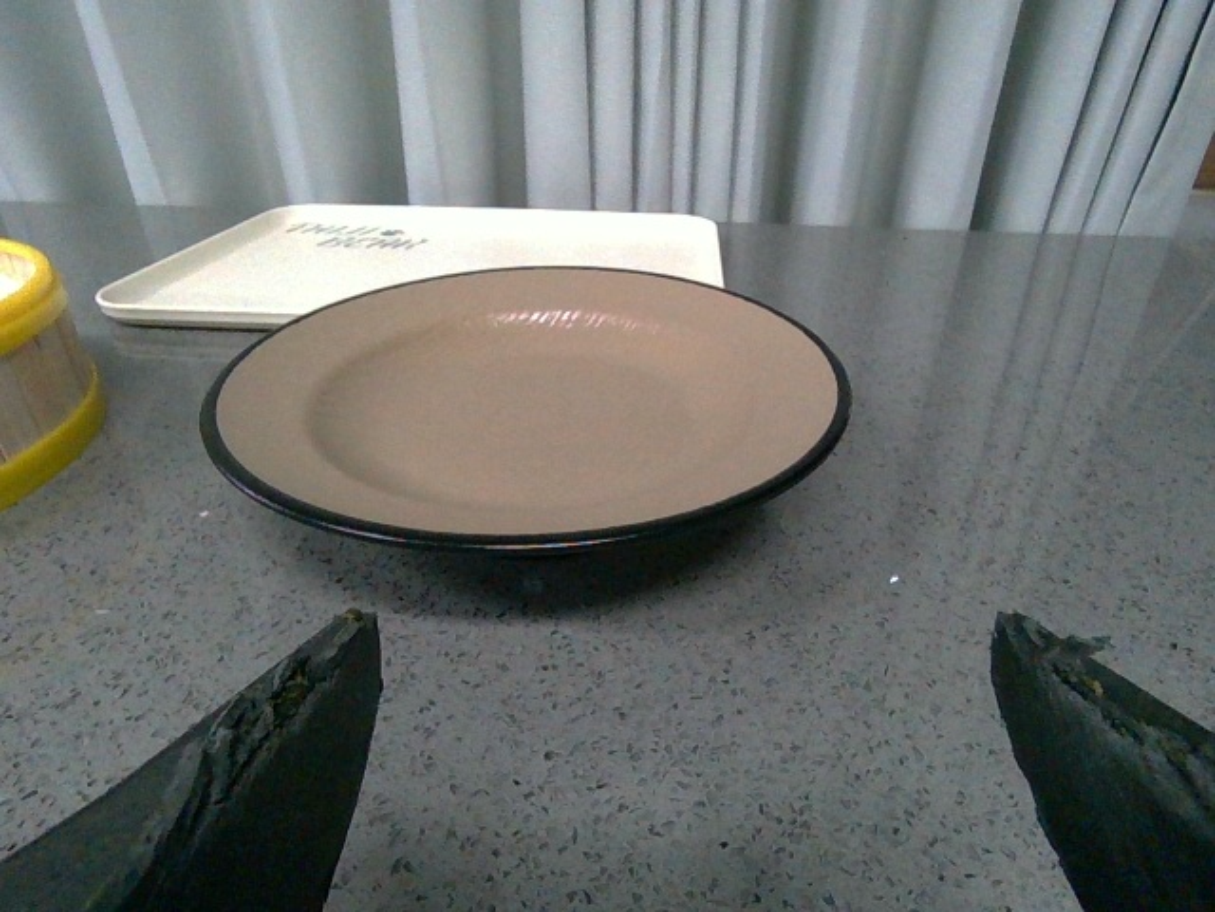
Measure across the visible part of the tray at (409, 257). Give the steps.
True size ≈ 43.2 cm
Edges: (109, 283), (716, 226)
Size in pixels = √((716 − 109)² + (283 − 226)²) = 610 px
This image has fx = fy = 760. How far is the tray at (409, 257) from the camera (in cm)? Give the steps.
Depth = focal length × true size ÷ size in pixels = 760 × 43.2 ÷ 610 = 53.8 cm
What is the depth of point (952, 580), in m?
0.25
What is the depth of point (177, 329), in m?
0.44
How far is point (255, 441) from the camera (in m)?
0.23
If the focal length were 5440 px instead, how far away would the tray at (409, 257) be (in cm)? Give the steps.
Depth = focal length × true size ÷ size in pixels = 5440 × 43.2 ÷ 610 = 385.3 cm
